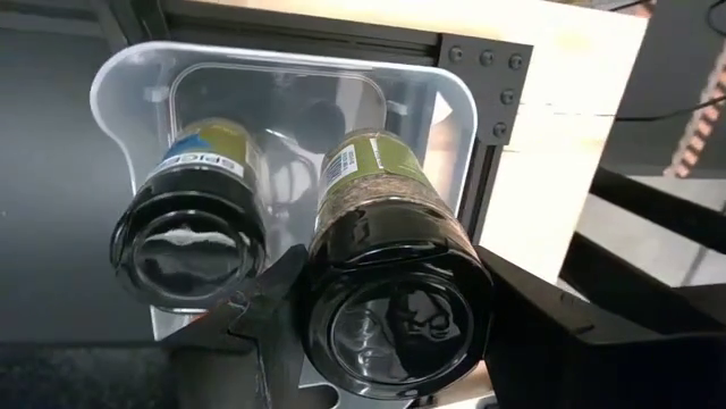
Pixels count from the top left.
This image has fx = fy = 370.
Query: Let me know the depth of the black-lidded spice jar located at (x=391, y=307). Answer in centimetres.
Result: ~8.0 centimetres
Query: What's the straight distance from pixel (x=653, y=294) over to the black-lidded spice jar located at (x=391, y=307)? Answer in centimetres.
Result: ~52.6 centimetres
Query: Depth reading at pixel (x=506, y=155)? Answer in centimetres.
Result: ~27.1 centimetres
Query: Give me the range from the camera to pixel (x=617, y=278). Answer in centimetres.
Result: ~49.7 centimetres
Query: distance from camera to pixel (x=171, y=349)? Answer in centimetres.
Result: ~3.7 centimetres
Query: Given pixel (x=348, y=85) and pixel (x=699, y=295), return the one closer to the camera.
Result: pixel (x=348, y=85)
